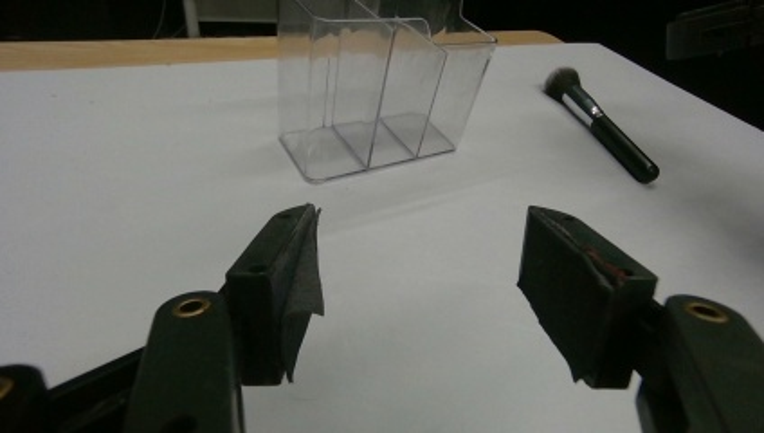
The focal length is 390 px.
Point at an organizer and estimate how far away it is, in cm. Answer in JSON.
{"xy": [382, 58], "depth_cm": 20.9}
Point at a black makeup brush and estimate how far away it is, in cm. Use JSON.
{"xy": [563, 89], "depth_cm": 39.5}
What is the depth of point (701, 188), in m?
0.338
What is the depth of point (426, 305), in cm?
19.9
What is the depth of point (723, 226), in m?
0.302
